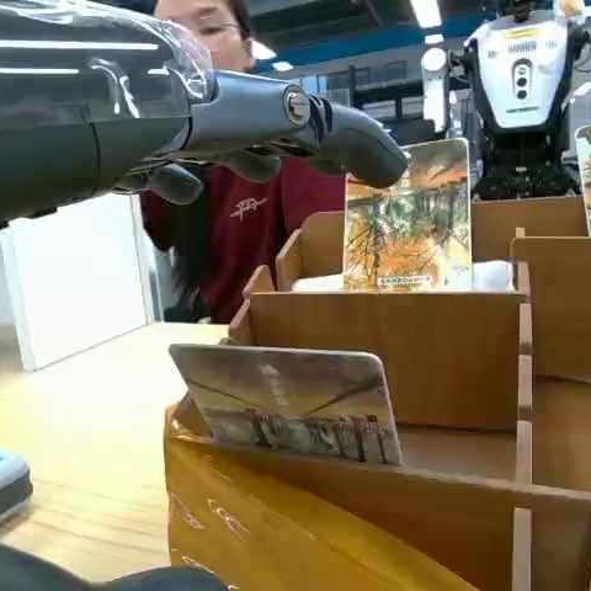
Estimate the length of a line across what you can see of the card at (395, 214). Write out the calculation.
Actual span ≈ 5.0 cm
Opposite edges: (346, 214), (469, 214)
Apparent span = 469 - 346 = 123 px
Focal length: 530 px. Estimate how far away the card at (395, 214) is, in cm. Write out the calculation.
Depth = focal length · actual span / apparent span = 530 · 5.0 / 123 = 21.5 cm
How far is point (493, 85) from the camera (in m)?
1.730
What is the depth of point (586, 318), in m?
0.175
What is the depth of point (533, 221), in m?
0.202
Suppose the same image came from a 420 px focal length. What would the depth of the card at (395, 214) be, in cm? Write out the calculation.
Depth = focal length · actual span / apparent span = 420 · 5.0 / 123 = 17.1 cm
